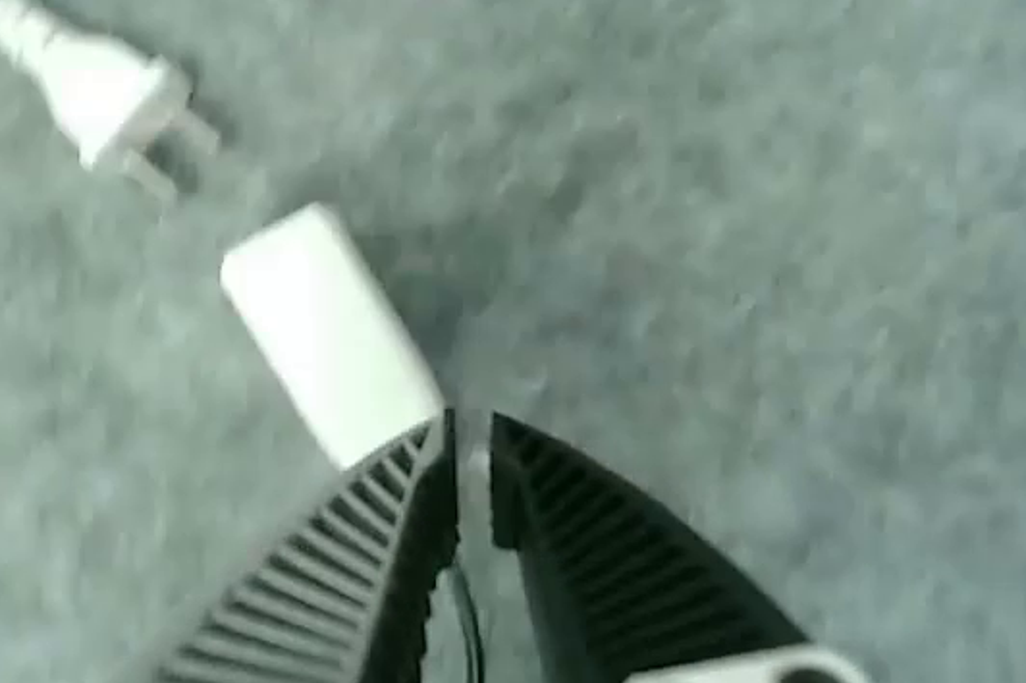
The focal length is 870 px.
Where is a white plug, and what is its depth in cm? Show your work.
Location: (116, 97)
Endpoints: (71, 142), (119, 40)
Size in the image = √((119 - 71)² + (142 - 40)²) = 113 px
Real size ≈ 2.2 cm
Distance = focal length × real size / size in the image = 870 × 2.2 / 113 = 16.9 cm
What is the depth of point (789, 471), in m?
0.17
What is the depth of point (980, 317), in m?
0.18
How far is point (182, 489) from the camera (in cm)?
17.5
